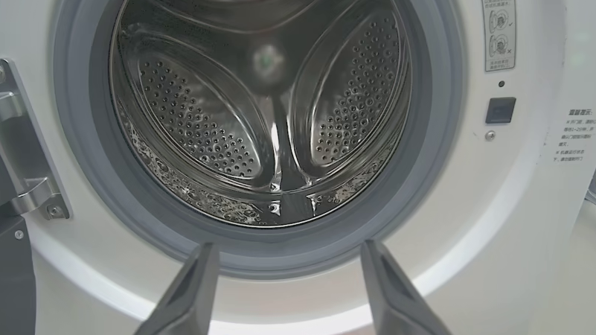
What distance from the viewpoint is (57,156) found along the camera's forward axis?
330mm

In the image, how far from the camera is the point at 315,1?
57.8 centimetres

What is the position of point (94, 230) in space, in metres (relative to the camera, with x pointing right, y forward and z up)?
(-0.209, 0.358, -0.064)

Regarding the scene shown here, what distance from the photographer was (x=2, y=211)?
284 millimetres

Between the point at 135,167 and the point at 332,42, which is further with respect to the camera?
the point at 332,42

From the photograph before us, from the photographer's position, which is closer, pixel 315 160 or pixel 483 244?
pixel 483 244

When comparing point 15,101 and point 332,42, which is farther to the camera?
point 332,42

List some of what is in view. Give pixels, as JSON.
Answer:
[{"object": "drum", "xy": [268, 91]}]

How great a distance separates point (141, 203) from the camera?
14.14 inches

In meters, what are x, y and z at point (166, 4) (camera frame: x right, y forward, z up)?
(-0.204, 0.584, 0.253)

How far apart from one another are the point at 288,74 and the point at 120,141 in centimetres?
34.5

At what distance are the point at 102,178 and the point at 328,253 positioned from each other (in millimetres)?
244

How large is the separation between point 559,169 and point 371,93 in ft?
1.234

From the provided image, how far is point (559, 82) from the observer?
307 millimetres

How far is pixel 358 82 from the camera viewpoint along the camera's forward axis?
67.0cm

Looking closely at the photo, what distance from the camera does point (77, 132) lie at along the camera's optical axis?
0.324m

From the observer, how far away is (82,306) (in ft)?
1.269

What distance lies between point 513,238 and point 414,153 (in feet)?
0.481
